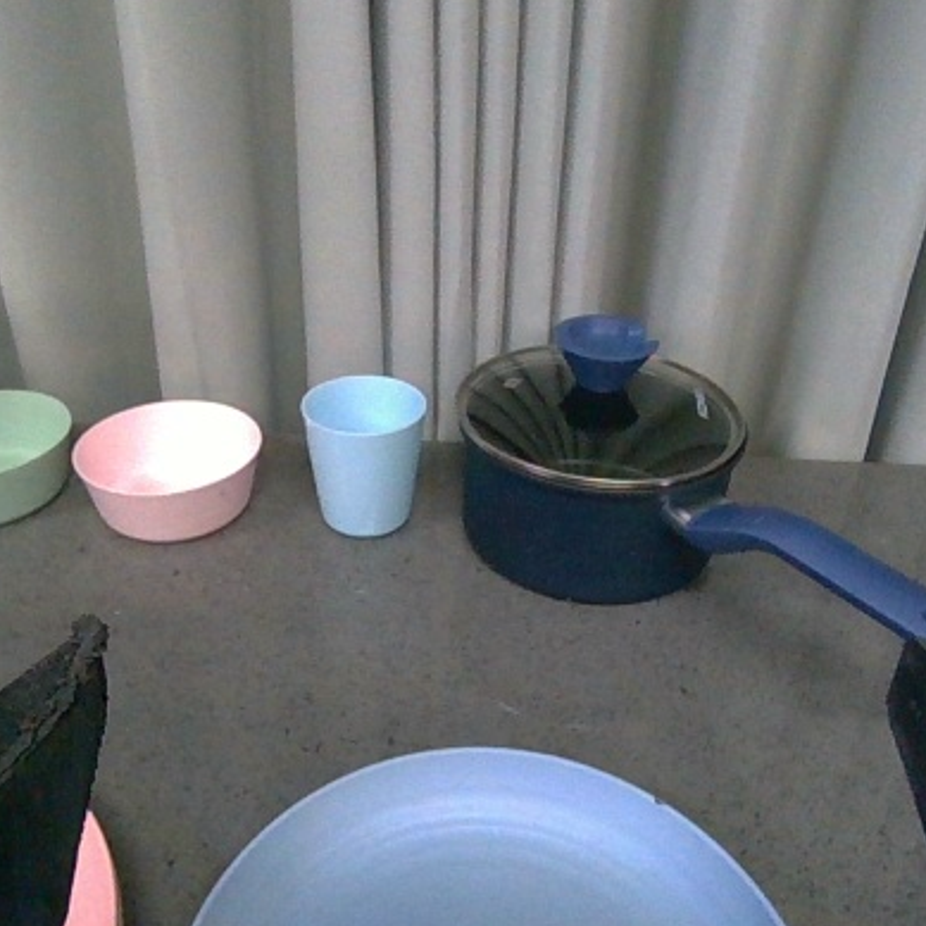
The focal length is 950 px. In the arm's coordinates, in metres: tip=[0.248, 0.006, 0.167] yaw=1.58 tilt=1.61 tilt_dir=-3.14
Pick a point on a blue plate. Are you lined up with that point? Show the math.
Blue plate: pixel (496, 896)
Where the gripper would land if lowered vertically: below the picture
Error right in the picture ≈ 0.019 m
Error up in the picture ≈ 0.172 m
Picture right, in the arm's axes = (cos(yaw), sin(yaw)) = (cos(1.58), sin(1.58)) = (-0.009, 1.000)
Picture up, in the arm's axes = (-sin(yaw), cos(yaw)) = (-1.000, -0.009)
Move = error right × picture right + error up × picture up = 0.019 × (-0.009, 1.000) + 0.172 × (-1.000, -0.009) = (-0.172, 0.017) m
Goal = tip + move = (0.248, 0.006) + (-0.172, 0.017) = (0.076, 0.023) m
Distance to move = √((-0.172)² + 0.017²) = 0.173 m
Lined up (within 0.02 m)? 0.173 ≥ 0.02, so no
